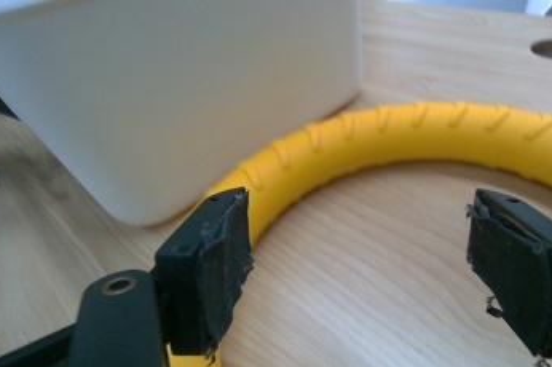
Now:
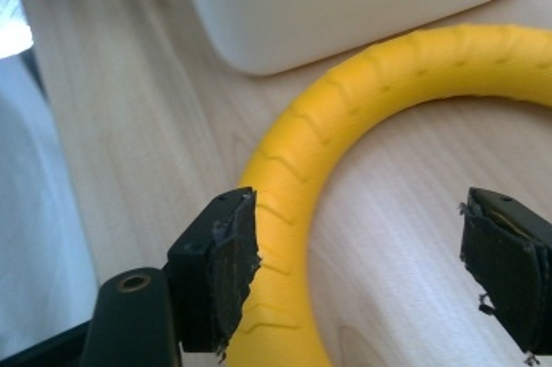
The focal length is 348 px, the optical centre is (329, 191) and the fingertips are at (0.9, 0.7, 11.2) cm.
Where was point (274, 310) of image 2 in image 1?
out of view
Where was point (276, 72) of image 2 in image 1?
[169, 217]
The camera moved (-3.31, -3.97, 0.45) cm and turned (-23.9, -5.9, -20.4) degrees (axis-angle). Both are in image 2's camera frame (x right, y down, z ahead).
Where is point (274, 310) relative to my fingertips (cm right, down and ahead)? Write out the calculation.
In image 1: out of view, so can't triangulate
Depth by eye: about 14.3 cm
Right of the camera = (x - centre x) * depth / focal length = (274 - 329) * 14.3 / 348 = -2.3 cm
Down from the camera = (y - centre y) * depth / focal length = (310 - 191) * 14.3 / 348 = 4.9 cm
Offset = (right, down, depth) - fingertips = (-2.3, 4.9, 14.3) - (0.9, 0.7, 11.2) = (-3.2, 4.2, 3.1) cm
Is that point where the fingertips would close? no
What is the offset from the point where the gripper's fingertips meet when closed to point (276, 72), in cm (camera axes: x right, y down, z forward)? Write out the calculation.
In image 1: (169, 217)
Lens distortion: small
With the camera's turn undone = (169, 217) rotated by (23.9, 5.9, 20.4) degrees = (226, 16)
Shift in y = 16 - 72 = -56 px
Pixels from centre = 16 - 191 = -175 px
Depth = (focal length * move down - pixels from centre * move ahead) / shift = (348 * (-3.97) - (-175) * 0.45) / (-56) = (-1381.56 - (-78.75)) / (-56) = -1302.81 / (-56) = 23.3 cm
Right of the camera = (x - centre x) * depth / focal length = (276 - 329) * 23.3 / 348 = -3.5 cm
Down from the camera = (y - centre y) * depth / focal length = (72 - 191) * 23.3 / 348 = -8.0 cm
Offset = (right, down, depth) - fingertips = (-3.5, -8.0, 23.3) - (0.9, 0.7, 11.2) = (-4.4, -8.7, 12.1) cm
Is that point where the fingertips would close? no
